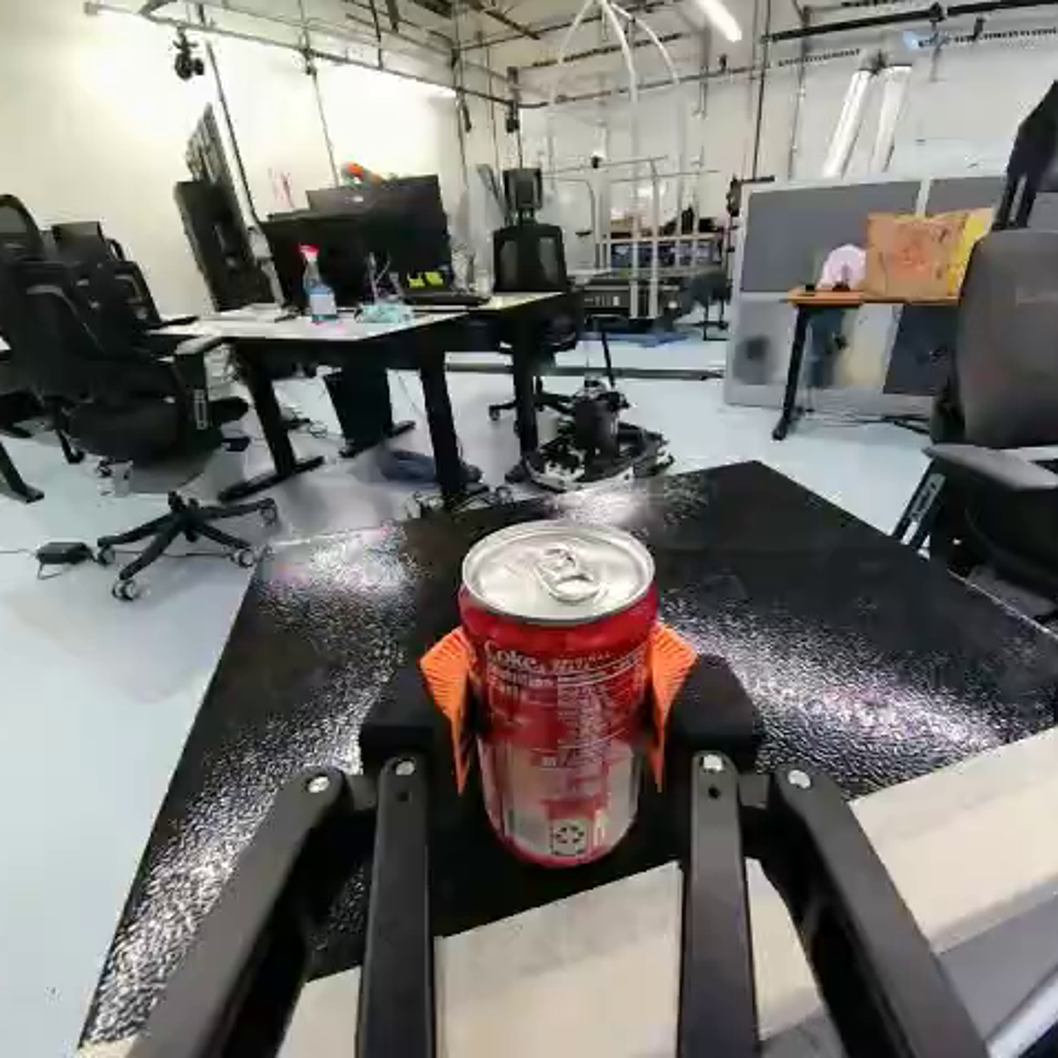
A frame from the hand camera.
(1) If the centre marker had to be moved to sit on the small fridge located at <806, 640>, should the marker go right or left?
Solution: right
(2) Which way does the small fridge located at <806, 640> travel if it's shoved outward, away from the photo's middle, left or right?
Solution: right
